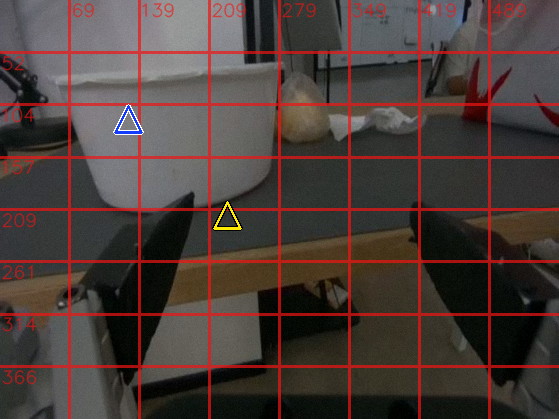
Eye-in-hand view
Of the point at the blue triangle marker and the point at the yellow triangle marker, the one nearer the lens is the point at the blue triangle marker.
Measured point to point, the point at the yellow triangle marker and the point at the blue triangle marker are 0.094 metres apart.
